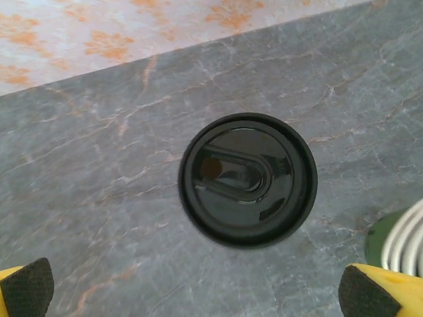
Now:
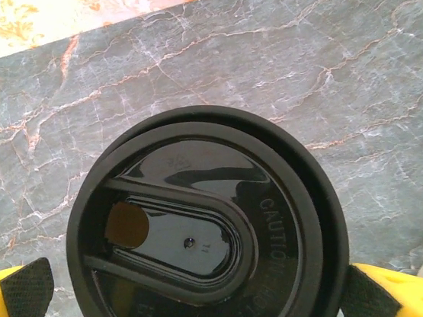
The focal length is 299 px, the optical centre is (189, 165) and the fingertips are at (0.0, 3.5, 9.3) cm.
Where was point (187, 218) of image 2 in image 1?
[241, 165]
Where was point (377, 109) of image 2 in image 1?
[364, 115]
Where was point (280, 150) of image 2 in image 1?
[291, 139]
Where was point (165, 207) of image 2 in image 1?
[230, 159]
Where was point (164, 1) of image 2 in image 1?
[218, 35]
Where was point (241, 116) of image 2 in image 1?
[270, 119]
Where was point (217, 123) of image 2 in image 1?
[258, 121]
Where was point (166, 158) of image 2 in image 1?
[231, 137]
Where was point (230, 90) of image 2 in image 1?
[262, 98]
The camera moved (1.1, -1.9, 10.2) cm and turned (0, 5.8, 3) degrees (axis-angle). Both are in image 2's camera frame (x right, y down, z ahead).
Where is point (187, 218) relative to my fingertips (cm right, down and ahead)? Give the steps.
Same point in image 1: (241, 165)
Lens distortion: small
With the camera's turn undone = (241, 165) rotated by (0, -5.8, -3) degrees = (210, 163)
Parallax in y = 163 - 218 = -55 px
Pixels from centre = 163 - 165 = -2 px
Depth = (focal length * move down - pixels from centre * move ahead) / parallax = (299 * (-1.9) - (-2) * 10.2) / (-55) = (-568.1 - (-20.4)) / (-55) = -547.7 / (-55) = 10.0 cm
Right of the camera = (x - centre x) * depth / focal length = (187 - 189) * 10.0 / 299 = -0.1 cm
Down from the camera = (y - centre y) * depth / focal length = (218 - 165) * 10.0 / 299 = 1.8 cm
From the fingertips = (right, down, depth) - fingertips = (-0.1, 1.8, 10.0) - (0.0, 3.5, 9.3) = (-0.1, -1.7, 0.7) cm
Between the fingers? maybe
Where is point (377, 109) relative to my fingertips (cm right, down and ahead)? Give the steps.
Same point in image 1: (364, 115)
Lens distortion: small
With the camera's turn undone = (364, 115) rotated by (0, -5.8, -3) degrees = (323, 110)
Parallax in x = 323 - 377 = -54 px
Pixels from centre = 323 - 189 = 134 px
Depth = (focal length * move right - pixels from centre * move ahead) / parallax = (299 * 1.1 - 134 * 10.2) / (-54) = (328.9 - 1366.8) / (-54) = -1037.9 / (-54) = 19.2 cm
Right of the camera ≈ 12.2 cm
Down from the camera ≈ -3.7 cm
From the fingertips = (right, down, depth) - fingertips = (12.2, -3.7, 19.2) - (0.0, 3.5, 9.3) = (12.2, -7.2, 9.9) cm
Between the fingers? no
